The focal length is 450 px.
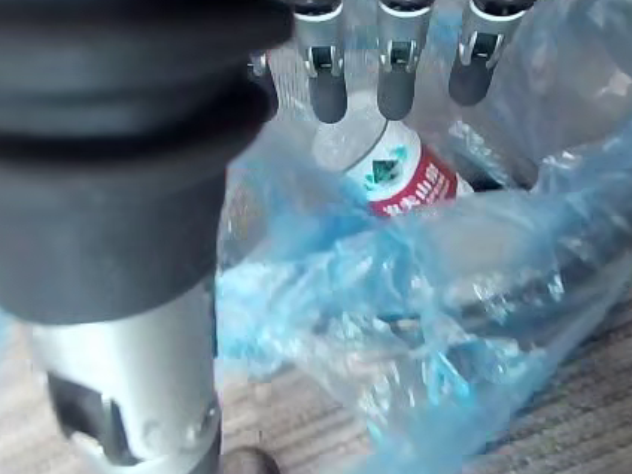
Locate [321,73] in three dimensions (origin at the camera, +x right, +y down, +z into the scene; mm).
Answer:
(2, -54, 148)

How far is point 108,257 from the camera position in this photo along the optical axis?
7.3 cm

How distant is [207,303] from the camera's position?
3.79 inches

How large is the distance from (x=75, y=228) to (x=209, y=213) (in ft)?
0.119

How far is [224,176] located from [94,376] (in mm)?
67

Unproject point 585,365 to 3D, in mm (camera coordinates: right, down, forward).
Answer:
(222, 107, 362)

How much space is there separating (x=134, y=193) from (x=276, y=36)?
0.029 metres

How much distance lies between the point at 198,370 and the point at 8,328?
0.722m

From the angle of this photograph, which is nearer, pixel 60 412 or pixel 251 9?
pixel 251 9

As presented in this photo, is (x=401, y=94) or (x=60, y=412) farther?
(x=401, y=94)

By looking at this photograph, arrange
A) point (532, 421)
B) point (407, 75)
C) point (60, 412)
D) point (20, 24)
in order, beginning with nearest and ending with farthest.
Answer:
point (20, 24), point (60, 412), point (407, 75), point (532, 421)

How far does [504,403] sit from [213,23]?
0.581ft

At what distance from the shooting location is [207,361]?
9.7cm

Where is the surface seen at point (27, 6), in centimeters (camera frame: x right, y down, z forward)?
(-2.8, -2.2, 4.5)

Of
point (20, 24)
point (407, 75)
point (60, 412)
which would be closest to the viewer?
point (20, 24)

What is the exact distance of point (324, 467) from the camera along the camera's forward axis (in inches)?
16.54

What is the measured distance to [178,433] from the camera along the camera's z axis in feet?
0.287

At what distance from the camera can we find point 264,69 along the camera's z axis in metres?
0.184

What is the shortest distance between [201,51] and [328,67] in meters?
0.100

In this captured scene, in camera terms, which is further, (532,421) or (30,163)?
(532,421)

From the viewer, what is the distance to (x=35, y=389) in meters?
0.608

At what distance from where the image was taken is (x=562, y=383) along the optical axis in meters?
0.365

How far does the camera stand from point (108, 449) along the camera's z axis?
0.360ft
